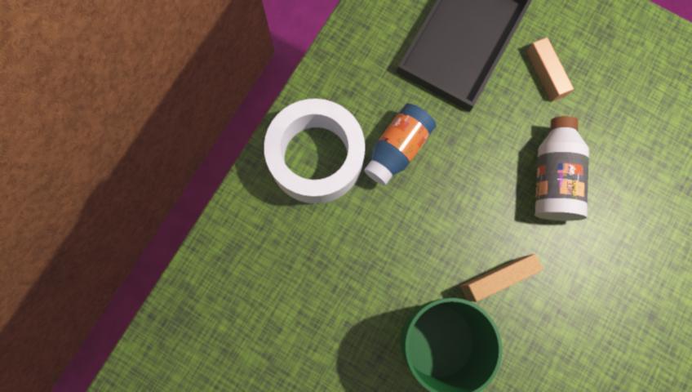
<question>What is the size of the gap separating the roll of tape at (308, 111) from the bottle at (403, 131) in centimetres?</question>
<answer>about 0.4 centimeters</answer>
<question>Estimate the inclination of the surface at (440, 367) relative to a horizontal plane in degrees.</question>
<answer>about 0°</answer>
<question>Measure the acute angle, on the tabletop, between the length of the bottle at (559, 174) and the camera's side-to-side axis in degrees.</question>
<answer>about 83°</answer>
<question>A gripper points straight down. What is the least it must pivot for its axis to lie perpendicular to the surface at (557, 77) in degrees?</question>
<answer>about 0°</answer>
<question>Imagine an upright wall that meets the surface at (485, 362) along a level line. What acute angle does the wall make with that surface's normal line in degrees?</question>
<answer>about 88°</answer>
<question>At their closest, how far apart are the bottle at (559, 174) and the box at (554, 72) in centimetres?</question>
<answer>about 3.2 centimeters</answer>
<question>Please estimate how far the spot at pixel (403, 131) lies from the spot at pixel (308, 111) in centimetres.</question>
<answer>about 11.0 centimeters</answer>
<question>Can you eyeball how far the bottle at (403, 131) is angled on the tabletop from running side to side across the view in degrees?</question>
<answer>about 54°</answer>
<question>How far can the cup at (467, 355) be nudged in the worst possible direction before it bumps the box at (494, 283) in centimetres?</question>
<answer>about 1.1 centimeters</answer>
